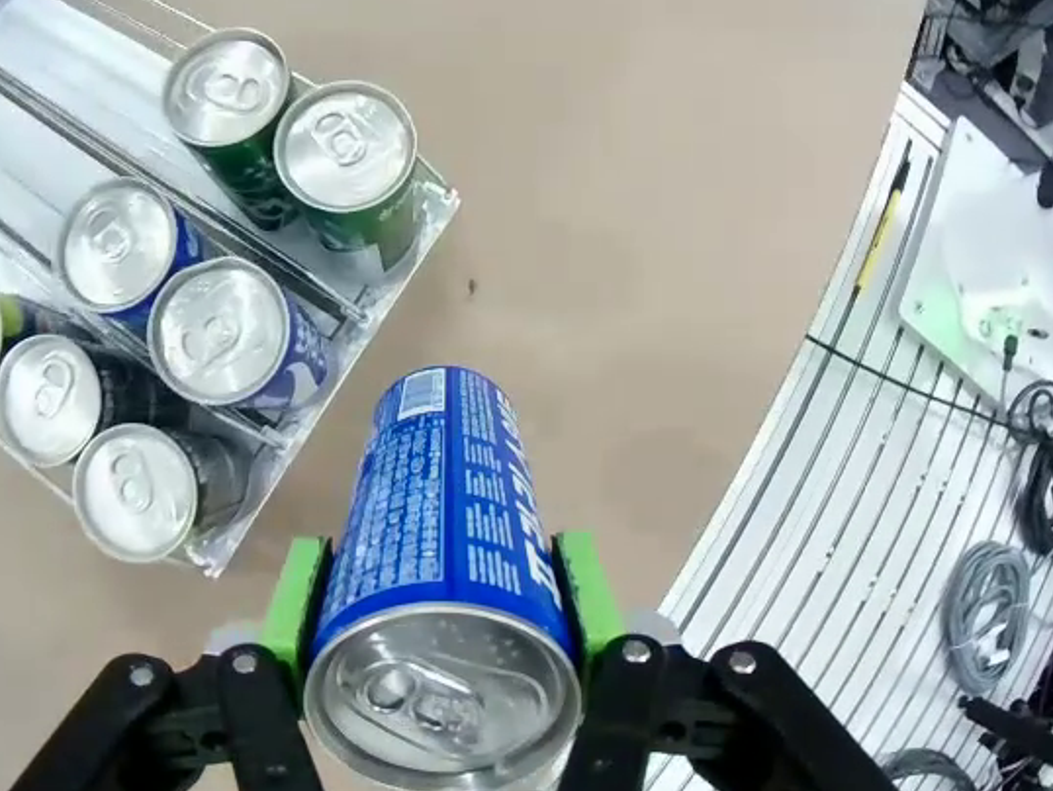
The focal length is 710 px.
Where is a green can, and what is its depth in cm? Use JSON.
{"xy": [345, 149], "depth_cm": 24.9}
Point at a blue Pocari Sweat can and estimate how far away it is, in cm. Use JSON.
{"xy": [439, 688], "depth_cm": 10.9}
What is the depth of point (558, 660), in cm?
10.5
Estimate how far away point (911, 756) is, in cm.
48.5
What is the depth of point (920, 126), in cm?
57.0
